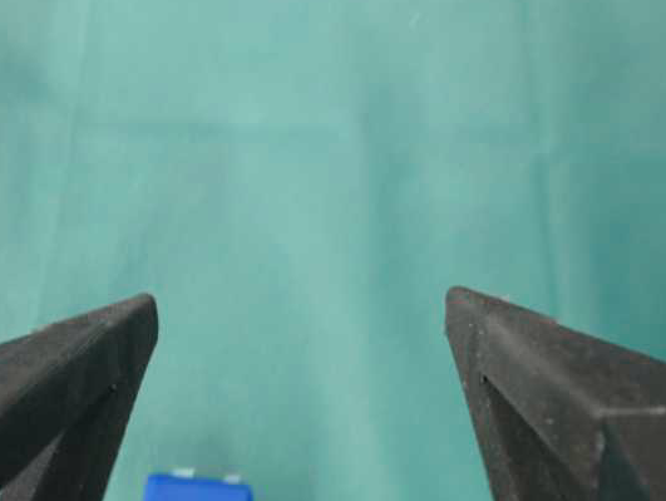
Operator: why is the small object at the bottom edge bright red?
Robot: it's actually bright blue, not red.
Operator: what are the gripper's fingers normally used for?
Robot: they're normally used for grasping and holding objects.
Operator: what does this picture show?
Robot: two dark gripper fingers reach in from the sides over a creased teal-green cloth, with part of a blue object showing at the bottom edge.
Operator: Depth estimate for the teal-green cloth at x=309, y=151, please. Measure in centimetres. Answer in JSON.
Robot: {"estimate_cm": 42.0}
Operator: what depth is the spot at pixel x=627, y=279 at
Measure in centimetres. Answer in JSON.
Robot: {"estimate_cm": 41.8}
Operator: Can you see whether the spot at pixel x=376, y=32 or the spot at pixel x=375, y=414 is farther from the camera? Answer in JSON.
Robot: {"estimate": "spot at pixel x=376, y=32"}
